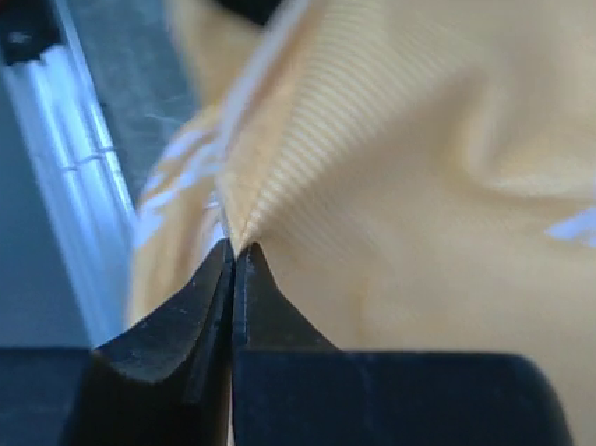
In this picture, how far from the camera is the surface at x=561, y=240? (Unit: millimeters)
250 millimeters

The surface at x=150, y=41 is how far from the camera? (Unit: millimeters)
418 millimeters

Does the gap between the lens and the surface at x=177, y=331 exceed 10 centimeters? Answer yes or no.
No

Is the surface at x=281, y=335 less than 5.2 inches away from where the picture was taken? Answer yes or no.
Yes

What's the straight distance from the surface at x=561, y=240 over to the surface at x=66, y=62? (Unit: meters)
0.403 meters

